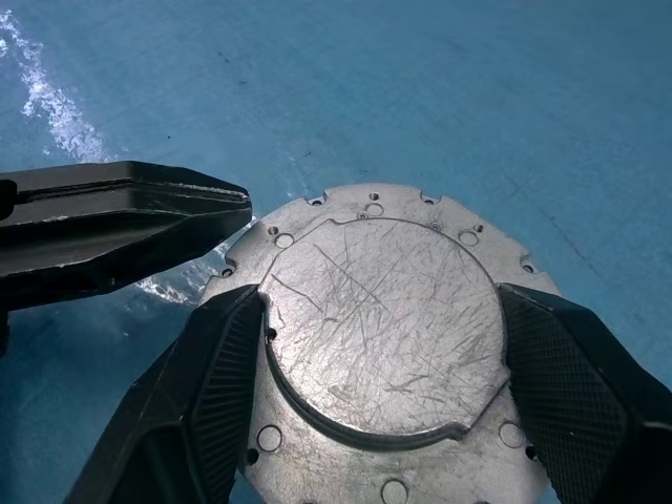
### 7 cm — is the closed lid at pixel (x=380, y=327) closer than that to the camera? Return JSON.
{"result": false}

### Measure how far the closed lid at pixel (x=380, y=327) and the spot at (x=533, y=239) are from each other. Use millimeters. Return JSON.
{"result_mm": 109}

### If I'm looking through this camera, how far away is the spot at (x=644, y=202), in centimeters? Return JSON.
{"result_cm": 18.5}

